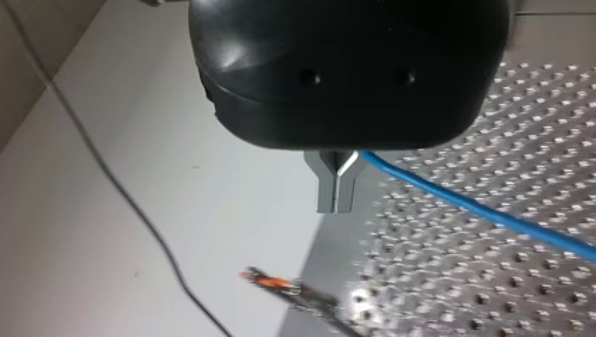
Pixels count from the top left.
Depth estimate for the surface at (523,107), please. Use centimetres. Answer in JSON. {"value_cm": 39.0}
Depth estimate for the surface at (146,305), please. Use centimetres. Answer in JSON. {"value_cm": 126.9}
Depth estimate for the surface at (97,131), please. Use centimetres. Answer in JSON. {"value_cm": 177.4}
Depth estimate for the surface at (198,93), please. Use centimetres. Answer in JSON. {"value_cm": 164.1}
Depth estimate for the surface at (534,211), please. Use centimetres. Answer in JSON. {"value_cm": 34.4}
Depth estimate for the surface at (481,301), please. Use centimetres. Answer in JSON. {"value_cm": 33.0}
